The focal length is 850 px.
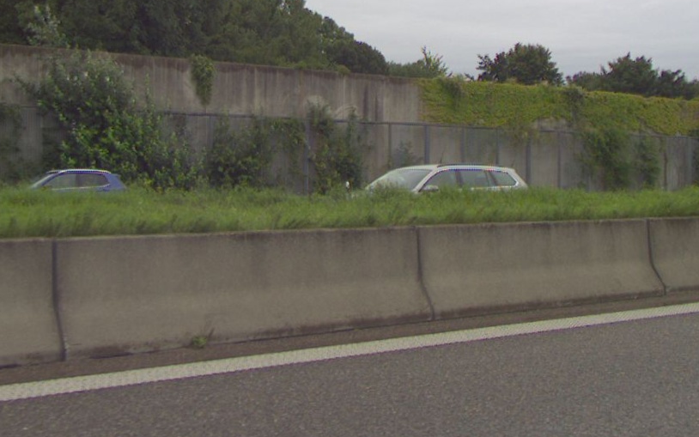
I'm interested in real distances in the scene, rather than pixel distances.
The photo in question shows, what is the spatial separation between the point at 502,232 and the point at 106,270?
429 cm

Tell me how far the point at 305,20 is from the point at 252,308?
4536 cm

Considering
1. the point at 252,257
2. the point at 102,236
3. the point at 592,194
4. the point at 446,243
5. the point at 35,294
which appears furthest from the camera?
the point at 592,194

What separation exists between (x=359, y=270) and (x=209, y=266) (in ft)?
5.01

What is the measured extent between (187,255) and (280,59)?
37204mm

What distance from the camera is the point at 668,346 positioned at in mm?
7086

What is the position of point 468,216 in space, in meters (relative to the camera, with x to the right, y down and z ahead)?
(1.14, -0.03, 8.65)

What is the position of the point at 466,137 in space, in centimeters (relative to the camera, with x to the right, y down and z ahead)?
(603, -415, 4587)

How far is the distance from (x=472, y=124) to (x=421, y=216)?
3859 cm

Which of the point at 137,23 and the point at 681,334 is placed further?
the point at 137,23

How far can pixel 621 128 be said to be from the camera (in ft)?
174

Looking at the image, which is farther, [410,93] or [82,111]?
[410,93]

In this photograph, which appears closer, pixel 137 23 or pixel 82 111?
pixel 82 111

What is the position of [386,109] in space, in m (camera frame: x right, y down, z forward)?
(1.75, -5.23, 42.59)

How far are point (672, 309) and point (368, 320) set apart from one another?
3.14 m

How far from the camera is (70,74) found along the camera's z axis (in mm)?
31145

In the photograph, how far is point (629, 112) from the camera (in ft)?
180

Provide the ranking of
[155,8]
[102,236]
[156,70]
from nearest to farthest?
[102,236]
[156,70]
[155,8]

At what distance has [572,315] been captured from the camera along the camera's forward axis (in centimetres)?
824

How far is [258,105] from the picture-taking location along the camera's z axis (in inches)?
1477

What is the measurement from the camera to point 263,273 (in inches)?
278

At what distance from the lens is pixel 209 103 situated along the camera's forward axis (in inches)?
1426

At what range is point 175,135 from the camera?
35.2m
